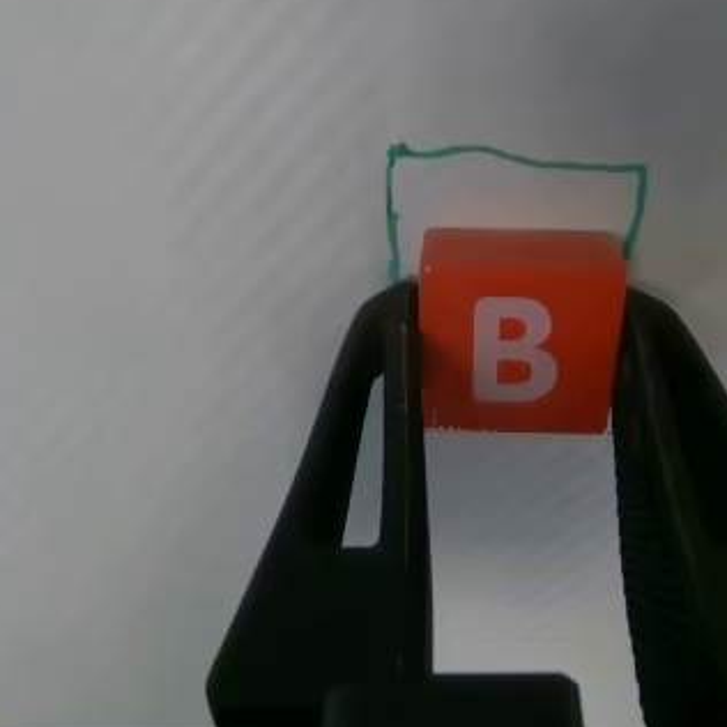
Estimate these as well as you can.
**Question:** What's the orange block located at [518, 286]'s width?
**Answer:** around 2.9 centimetres

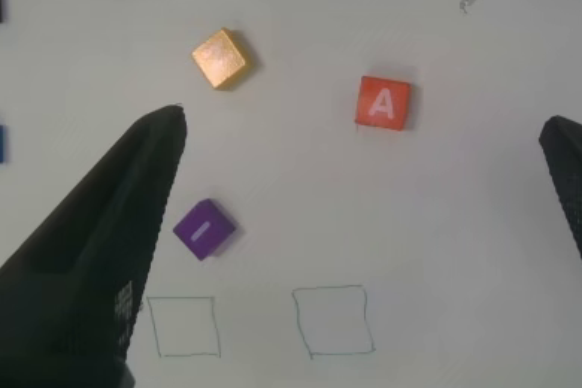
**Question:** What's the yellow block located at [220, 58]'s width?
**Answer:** around 3.0 centimetres

